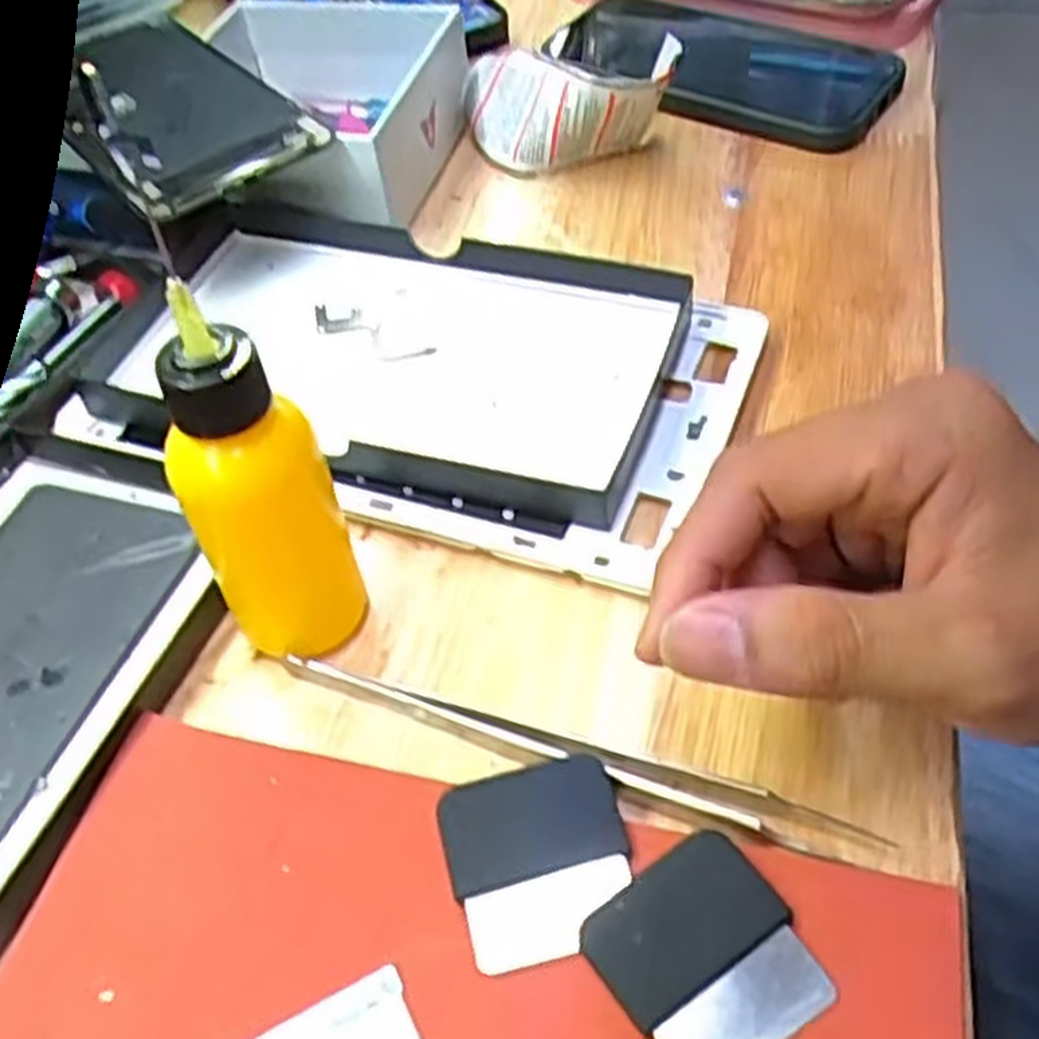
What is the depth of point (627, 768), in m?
0.25
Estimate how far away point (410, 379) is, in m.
0.33
